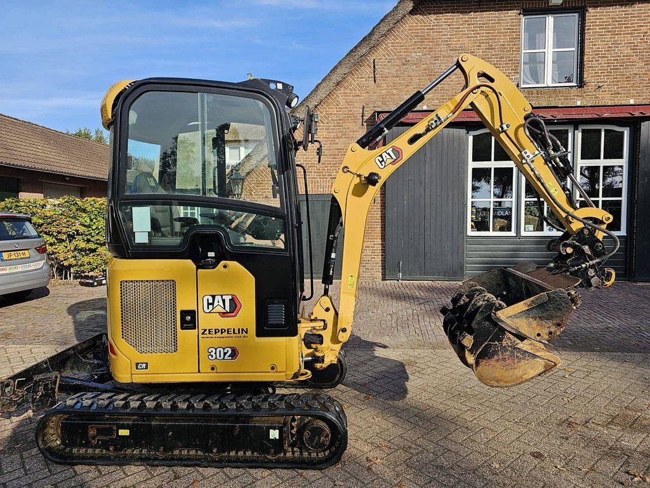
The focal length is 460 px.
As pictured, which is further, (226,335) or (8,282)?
(8,282)

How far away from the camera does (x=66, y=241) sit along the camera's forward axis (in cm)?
1126

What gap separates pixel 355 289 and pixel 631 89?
10.8 m

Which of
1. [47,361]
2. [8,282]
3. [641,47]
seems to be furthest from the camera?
[641,47]

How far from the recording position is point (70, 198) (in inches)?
445

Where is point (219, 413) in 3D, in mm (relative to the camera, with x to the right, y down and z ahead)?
(-738, 1182, 3186)

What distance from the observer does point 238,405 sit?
129 inches

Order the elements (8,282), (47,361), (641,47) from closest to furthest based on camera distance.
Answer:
(47,361)
(8,282)
(641,47)

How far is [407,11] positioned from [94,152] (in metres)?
16.7

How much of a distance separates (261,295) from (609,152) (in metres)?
11.1

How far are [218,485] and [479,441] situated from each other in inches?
81.3

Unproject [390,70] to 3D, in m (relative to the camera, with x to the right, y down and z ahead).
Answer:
(1.65, -4.36, 11.48)

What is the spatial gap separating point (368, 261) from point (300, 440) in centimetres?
875

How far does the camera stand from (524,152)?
3988 millimetres

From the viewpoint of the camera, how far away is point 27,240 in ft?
28.5

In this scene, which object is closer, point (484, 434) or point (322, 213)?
point (484, 434)

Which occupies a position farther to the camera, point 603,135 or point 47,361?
point 603,135

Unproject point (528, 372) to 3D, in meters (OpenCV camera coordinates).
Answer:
(1.53, 0.97, 3.43)

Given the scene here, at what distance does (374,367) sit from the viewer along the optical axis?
551 centimetres

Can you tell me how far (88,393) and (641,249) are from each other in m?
12.1

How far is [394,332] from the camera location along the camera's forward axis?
281 inches

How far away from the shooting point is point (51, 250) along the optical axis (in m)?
11.1

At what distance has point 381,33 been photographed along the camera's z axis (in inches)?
447
